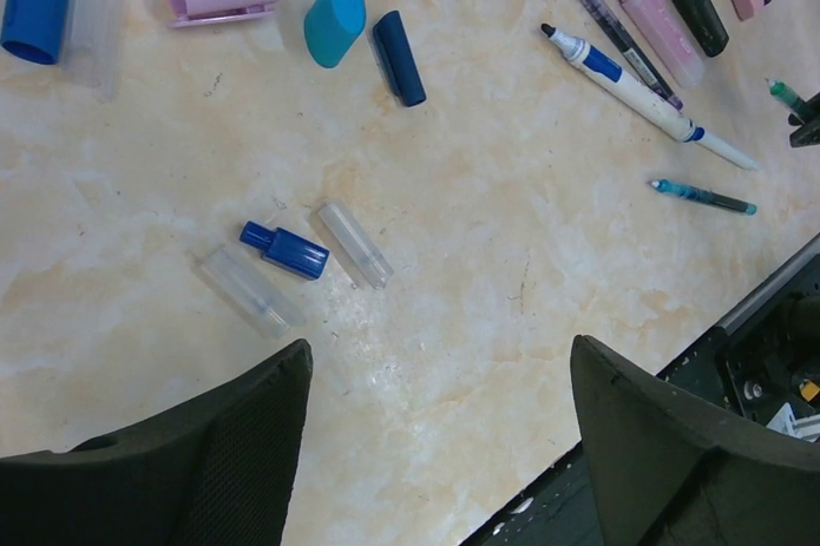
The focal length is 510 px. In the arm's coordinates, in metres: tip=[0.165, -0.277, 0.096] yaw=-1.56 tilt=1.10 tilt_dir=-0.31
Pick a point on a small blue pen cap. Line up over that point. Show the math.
Small blue pen cap: pixel (288, 250)
Spot straight below the gripper: (343, 349)
Error right in the image ~ -0.029 m
Error up in the image ~ 0.038 m
Image right, in the arm's axes = (cos(yaw), sin(yaw)) = (cos(-1.56), sin(-1.56)) = (0.011, -1.000)
Image up, in the arm's axes = (-sin(yaw), cos(yaw)) = (1.000, 0.011)
Move = error right * image right + error up * image up = -0.029 * (0.011, -1.000) + 0.038 * (1.000, 0.011) = (0.038, 0.029) m
Target = tip + move = (0.165, -0.277) + (0.038, 0.029) = (0.203, -0.248) m
Distance to move = sqrt(0.038**2 + 0.029**2) = 0.048 m
Lined up before the move (within 0.02 m)? 0.048 >= 0.02, so no
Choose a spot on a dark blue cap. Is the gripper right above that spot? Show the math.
Dark blue cap: pixel (389, 30)
Spot straight below the gripper: (343, 349)
Error right in the image ~ 0.012 m
Error up in the image ~ 0.144 m
Image right, in the arm's axes = (cos(yaw), sin(yaw)) = (cos(-1.56), sin(-1.56)) = (0.011, -1.000)
Image up, in the arm's axes = (-sin(yaw), cos(yaw)) = (1.000, 0.011)
Move = error right * image right + error up * image up = 0.012 * (0.011, -1.000) + 0.144 * (1.000, 0.011) = (0.144, -0.010) m
Target = tip + move = (0.165, -0.277) + (0.144, -0.010) = (0.309, -0.287) m
Distance to move = sqrt(0.144**2 + (-0.010)**2) = 0.144 m
Lined up (within 0.02 m)? 0.144 >= 0.02, so no
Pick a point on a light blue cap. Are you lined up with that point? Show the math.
Light blue cap: pixel (323, 35)
Spot straight below the gripper: (343, 349)
Error right in the image ~ -0.021 m
Error up in the image ~ 0.127 m
Image right, in the arm's axes = (cos(yaw), sin(yaw)) = (cos(-1.56), sin(-1.56)) = (0.011, -1.000)
Image up, in the arm's axes = (-sin(yaw), cos(yaw)) = (1.000, 0.011)
Move = error right * image right + error up * image up = -0.021 * (0.011, -1.000) + 0.127 * (1.000, 0.011) = (0.127, 0.022) m
Target = tip + move = (0.165, -0.277) + (0.127, 0.022) = (0.292, -0.255) m
Distance to move = sqrt(0.127**2 + 0.022**2) = 0.129 m
Lined up (within 0.02 m)? 0.129 >= 0.02, so no
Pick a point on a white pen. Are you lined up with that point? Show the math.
White pen: pixel (584, 56)
Spot straight below the gripper: (343, 349)
Error right in the image ~ 0.133 m
Error up in the image ~ 0.169 m
Image right, in the arm's axes = (cos(yaw), sin(yaw)) = (cos(-1.56), sin(-1.56)) = (0.011, -1.000)
Image up, in the arm's axes = (-sin(yaw), cos(yaw)) = (1.000, 0.011)
Move = error right * image right + error up * image up = 0.133 * (0.011, -1.000) + 0.169 * (1.000, 0.011) = (0.170, -0.131) m
Target = tip + move = (0.165, -0.277) + (0.170, -0.131) = (0.335, -0.408) m
Distance to move = sqrt(0.170**2 + (-0.131)**2) = 0.215 m
Lined up (within 0.02 m)? 0.215 >= 0.02, so no
